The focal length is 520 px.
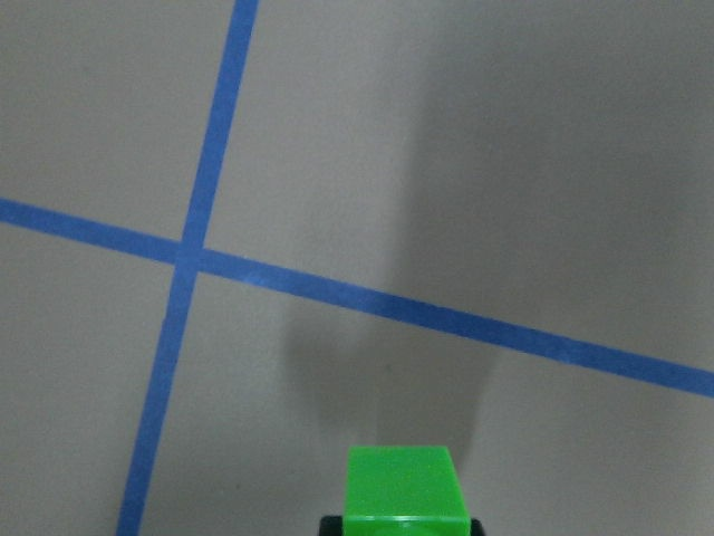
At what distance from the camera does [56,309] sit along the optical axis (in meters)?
0.22

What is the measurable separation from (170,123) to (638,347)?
0.21 m

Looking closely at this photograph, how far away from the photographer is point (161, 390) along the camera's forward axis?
0.721 ft

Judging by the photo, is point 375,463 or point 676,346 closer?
point 375,463

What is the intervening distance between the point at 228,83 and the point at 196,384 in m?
0.13

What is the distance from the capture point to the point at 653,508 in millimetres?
209

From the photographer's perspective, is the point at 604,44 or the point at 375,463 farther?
the point at 604,44

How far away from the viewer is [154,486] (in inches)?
8.72

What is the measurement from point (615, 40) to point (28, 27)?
9.54 inches

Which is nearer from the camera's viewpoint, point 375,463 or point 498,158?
point 375,463

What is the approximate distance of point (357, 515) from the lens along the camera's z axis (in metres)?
0.13

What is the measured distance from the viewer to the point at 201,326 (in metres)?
0.22

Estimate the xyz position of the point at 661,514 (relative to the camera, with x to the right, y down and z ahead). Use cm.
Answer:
(12.3, 10.1, 20.9)

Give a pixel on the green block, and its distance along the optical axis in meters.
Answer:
(404,485), 0.139 meters

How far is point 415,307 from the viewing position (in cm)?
21.2

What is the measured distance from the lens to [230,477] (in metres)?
0.22

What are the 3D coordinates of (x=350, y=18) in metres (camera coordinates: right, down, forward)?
(-0.003, -0.101, 0.210)

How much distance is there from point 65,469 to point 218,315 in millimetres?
96
